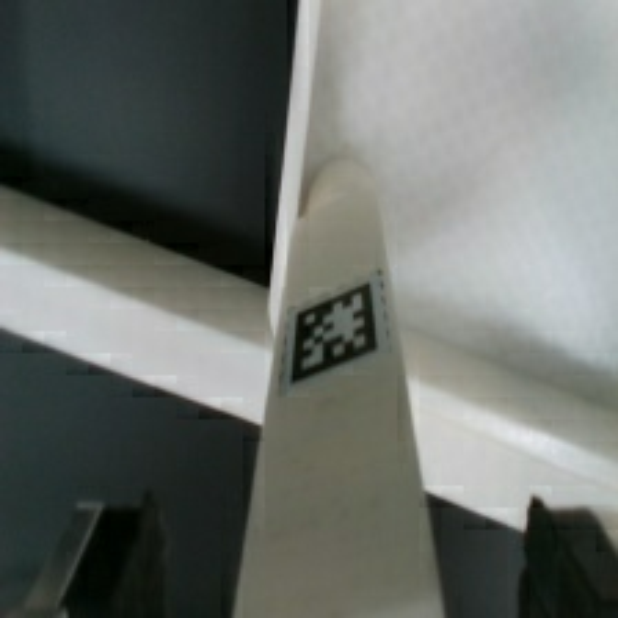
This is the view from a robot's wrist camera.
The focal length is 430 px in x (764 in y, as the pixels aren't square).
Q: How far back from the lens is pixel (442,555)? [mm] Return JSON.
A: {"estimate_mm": 225}
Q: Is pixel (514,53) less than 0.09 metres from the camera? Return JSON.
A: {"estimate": false}
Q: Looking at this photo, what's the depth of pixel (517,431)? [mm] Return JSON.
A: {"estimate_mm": 175}
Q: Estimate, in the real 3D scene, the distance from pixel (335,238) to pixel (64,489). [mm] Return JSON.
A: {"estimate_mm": 182}
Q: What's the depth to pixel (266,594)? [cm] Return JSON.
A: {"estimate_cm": 6.6}
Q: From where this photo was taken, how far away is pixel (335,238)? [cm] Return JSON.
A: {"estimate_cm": 13.4}
